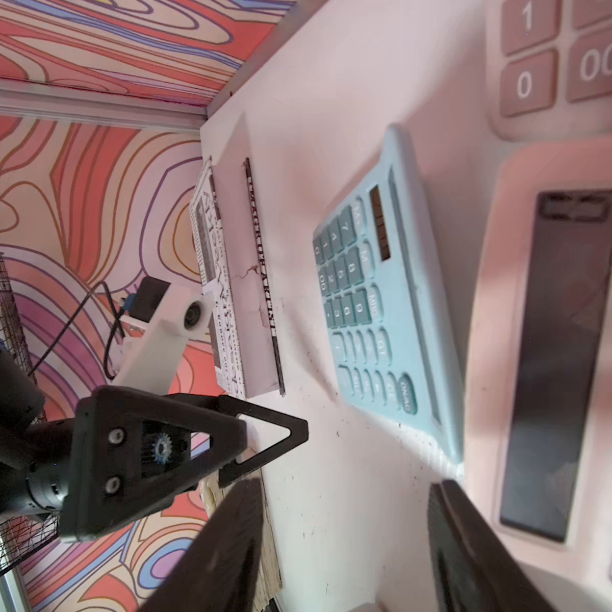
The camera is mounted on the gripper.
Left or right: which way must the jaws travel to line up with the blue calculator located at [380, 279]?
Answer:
Right.
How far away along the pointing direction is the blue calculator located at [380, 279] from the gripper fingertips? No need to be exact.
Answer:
~9 centimetres.
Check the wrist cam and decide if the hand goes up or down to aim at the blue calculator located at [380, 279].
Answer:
Up.
